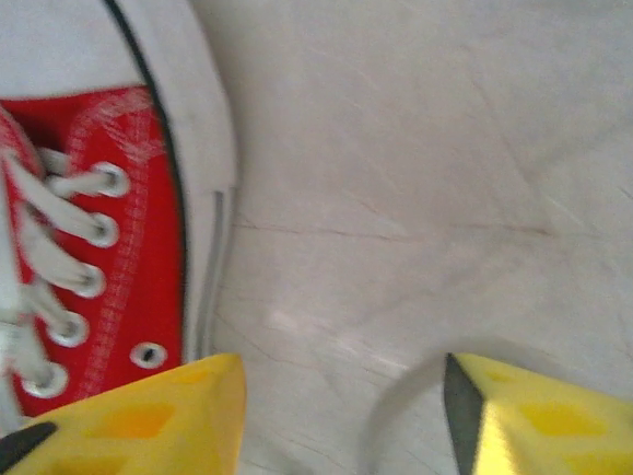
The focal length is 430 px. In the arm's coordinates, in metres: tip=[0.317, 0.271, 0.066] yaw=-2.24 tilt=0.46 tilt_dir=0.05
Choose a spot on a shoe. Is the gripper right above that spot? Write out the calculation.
Shoe: at (113, 235)
Spot straight below the gripper: (393, 300)
Error right in the image ≈ -0.075 m
Error up in the image ≈ 0.026 m
Image right, in the arm's axes = (cos(yaw), sin(yaw)) = (cos(-2.24), sin(-2.24)) = (-0.620, -0.784)
Image up, in the arm's axes = (-sin(yaw), cos(yaw)) = (0.784, -0.620)
Move = error right × image right + error up × image up = -0.075 × (-0.620, -0.784) + 0.026 × (0.784, -0.620) = (0.067, 0.043) m
New position = tip + move = (0.317, 0.271) + (0.067, 0.043) = (0.384, 0.314) m
Distance to move = √(0.067² + 0.043²) = 0.080 m
Lined up (within 0.02 m)? 0.080 ≥ 0.02, so no
